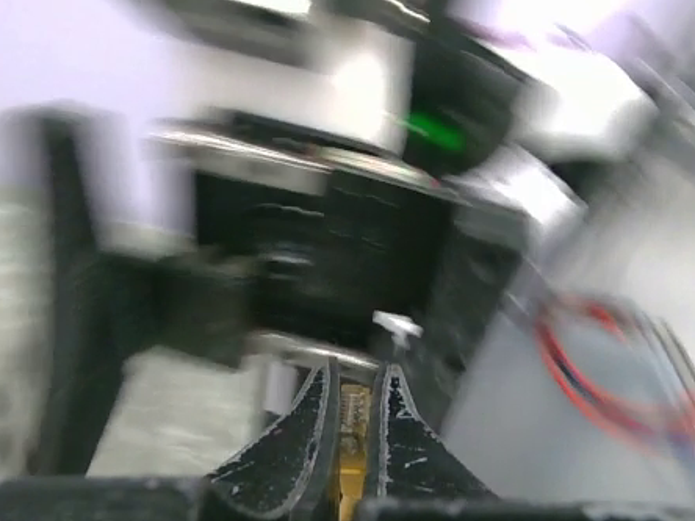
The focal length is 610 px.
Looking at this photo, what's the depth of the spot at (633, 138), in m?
0.494 m
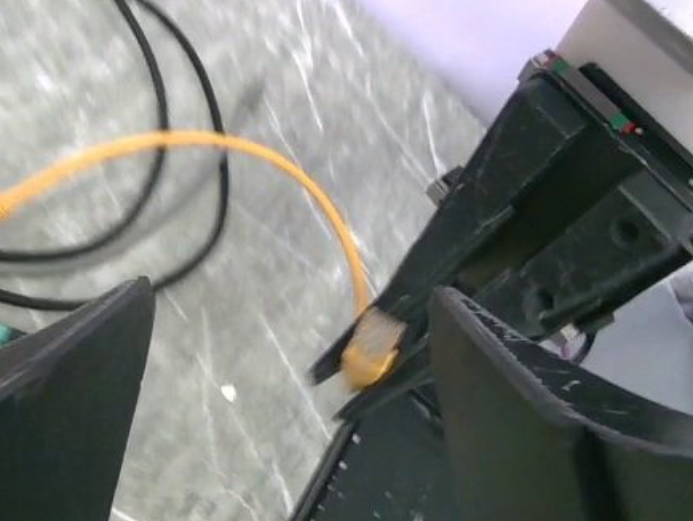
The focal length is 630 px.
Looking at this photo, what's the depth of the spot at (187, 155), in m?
0.435 m
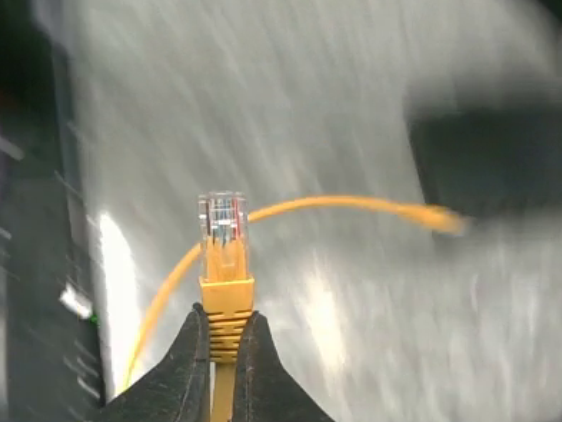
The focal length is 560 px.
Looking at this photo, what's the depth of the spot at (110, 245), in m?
0.410 m
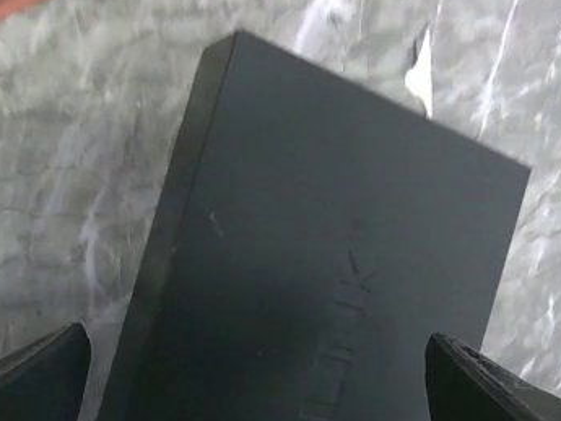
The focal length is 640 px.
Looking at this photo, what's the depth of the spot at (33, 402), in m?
0.117 m
